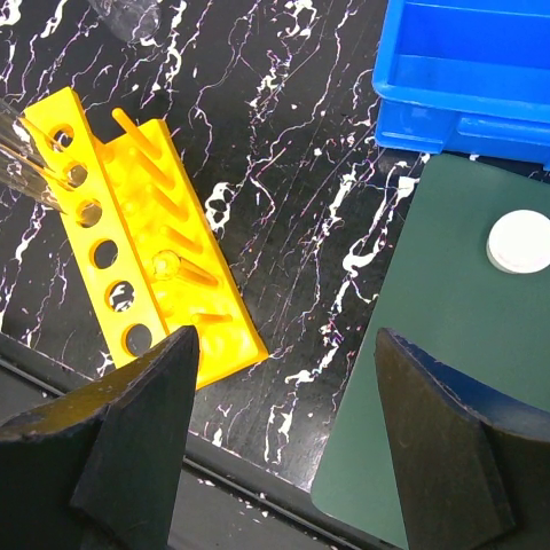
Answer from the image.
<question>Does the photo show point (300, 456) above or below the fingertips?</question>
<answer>Point (300, 456) appears below the fingertips in the photo.</answer>
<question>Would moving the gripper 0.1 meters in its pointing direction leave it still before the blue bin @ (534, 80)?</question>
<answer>Yep</answer>
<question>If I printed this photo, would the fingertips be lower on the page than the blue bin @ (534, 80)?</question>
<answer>Yep.</answer>
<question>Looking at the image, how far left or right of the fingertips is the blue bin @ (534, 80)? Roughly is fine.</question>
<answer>It's 20 centimeters to the right.</answer>
